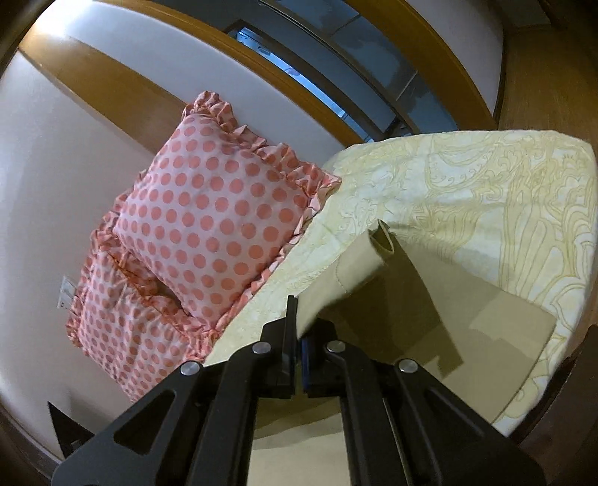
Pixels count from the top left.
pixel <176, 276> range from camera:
44.1 centimetres
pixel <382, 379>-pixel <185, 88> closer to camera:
Pixel <382, 379>
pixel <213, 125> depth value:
44.2 centimetres
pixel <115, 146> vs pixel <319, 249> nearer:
Pixel <319, 249>
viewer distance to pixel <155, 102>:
47.4 centimetres
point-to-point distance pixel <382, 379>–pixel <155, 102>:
74.7 centimetres
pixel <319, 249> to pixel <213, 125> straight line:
36.9 centimetres
